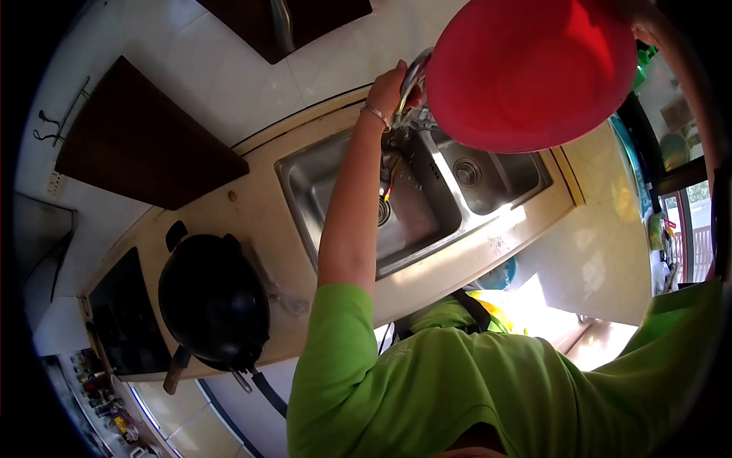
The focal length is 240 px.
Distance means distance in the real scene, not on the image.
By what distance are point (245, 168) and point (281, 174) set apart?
0.099 meters

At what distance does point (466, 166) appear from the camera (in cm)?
77.7

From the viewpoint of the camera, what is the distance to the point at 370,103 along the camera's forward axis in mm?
312

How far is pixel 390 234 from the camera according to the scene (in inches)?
29.52

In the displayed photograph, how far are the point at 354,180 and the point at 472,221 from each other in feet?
1.238

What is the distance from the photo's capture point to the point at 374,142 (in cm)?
31.9

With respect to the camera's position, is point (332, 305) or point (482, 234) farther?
point (482, 234)

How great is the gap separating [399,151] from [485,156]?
0.986 feet

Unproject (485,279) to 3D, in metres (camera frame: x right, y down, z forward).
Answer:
(0.546, 0.278, 1.013)

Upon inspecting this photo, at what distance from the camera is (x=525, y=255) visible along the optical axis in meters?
0.963

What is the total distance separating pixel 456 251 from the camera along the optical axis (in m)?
0.510

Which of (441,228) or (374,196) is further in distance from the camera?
(441,228)

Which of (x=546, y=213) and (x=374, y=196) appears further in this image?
(x=546, y=213)

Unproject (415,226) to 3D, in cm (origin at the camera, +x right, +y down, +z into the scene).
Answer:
(13.8, 1.4, 73.3)

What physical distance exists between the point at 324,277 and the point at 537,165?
0.669 meters

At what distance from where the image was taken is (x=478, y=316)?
1.233 feet

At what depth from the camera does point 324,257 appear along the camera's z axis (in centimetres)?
27.9

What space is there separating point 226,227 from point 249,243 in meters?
0.087

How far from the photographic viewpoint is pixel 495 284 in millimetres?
998

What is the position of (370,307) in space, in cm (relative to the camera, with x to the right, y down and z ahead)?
(-0.2, 9.2, 24.1)

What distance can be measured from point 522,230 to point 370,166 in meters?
0.463

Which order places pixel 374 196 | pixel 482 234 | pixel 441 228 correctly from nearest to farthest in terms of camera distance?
pixel 374 196
pixel 482 234
pixel 441 228

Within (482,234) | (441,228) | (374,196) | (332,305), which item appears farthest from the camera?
(441,228)
